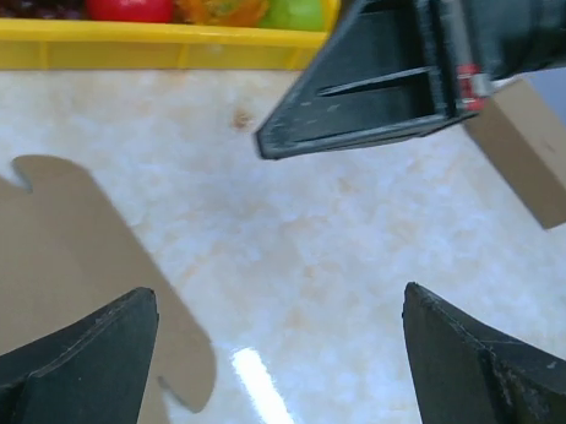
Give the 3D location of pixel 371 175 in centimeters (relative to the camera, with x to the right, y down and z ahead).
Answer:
(9.7, -3.9, 52.8)

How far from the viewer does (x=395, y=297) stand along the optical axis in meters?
0.467

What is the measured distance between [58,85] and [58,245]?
0.510 feet

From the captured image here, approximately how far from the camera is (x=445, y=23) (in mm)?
207

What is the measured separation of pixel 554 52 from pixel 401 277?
0.928ft

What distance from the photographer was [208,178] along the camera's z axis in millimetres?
447

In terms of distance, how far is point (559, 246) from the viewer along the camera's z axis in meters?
0.599

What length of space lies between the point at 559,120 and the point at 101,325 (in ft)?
2.206

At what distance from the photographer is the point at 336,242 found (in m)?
0.469

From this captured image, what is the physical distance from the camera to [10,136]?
0.390 m

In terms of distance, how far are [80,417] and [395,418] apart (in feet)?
1.231

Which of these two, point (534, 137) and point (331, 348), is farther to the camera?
point (534, 137)

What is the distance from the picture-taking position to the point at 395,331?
449 millimetres

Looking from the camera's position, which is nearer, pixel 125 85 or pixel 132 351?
pixel 132 351

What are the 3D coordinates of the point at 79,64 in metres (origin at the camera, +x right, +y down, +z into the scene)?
(-0.184, -0.133, 0.433)

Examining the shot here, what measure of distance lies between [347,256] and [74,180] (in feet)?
0.841

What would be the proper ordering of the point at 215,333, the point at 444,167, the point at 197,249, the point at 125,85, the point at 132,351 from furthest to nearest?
the point at 444,167 → the point at 125,85 → the point at 197,249 → the point at 215,333 → the point at 132,351

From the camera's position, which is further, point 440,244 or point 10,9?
point 440,244

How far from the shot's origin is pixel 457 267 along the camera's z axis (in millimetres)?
516

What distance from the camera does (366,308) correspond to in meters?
0.449

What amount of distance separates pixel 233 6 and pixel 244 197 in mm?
177

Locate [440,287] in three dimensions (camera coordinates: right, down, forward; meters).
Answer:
(0.163, 0.079, 0.496)

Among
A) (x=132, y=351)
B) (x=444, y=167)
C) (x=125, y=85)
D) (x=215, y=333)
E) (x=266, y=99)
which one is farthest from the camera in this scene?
(x=444, y=167)
